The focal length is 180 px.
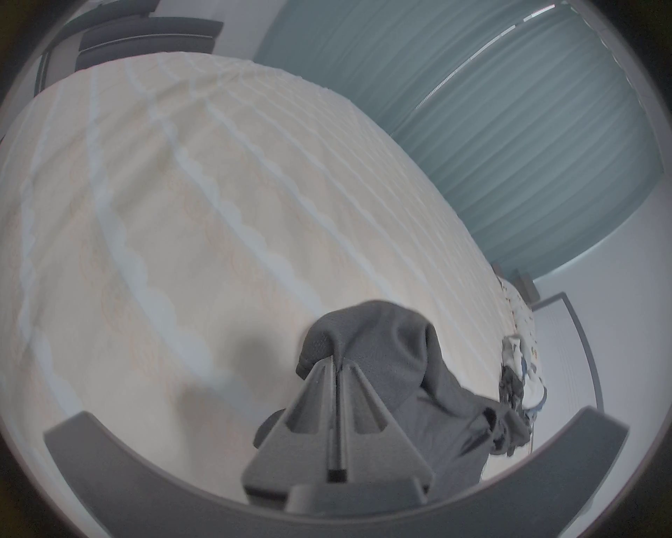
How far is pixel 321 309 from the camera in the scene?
13.0 cm

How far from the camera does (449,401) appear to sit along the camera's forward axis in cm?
15.6

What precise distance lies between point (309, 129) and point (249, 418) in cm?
38.0

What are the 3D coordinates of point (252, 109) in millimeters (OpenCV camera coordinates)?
(-125, -241, 204)

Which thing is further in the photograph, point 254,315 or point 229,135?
point 229,135

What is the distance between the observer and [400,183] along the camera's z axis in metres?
0.428

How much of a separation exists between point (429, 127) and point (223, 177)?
1442 millimetres

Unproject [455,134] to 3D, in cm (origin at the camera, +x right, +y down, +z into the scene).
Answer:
(82.0, -91.3, 91.2)

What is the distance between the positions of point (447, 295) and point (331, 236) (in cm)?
24.0

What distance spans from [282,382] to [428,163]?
149.9 centimetres

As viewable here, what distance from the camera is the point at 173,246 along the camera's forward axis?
8.6cm

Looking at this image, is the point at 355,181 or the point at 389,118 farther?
the point at 389,118

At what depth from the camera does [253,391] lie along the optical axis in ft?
0.264

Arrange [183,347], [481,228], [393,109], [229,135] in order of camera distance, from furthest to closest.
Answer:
[481,228] → [393,109] → [229,135] → [183,347]

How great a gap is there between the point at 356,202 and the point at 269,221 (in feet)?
0.441

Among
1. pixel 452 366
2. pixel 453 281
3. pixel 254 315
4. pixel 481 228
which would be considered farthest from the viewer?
pixel 481 228

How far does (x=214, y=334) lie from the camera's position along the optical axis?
83 mm

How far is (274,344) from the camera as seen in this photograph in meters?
0.100

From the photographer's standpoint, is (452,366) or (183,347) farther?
(452,366)

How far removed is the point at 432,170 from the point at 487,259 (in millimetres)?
885

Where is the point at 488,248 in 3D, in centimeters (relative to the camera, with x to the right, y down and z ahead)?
(126.6, -16.6, 121.6)

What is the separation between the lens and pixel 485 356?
30.0 centimetres

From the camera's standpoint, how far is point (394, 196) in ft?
1.122
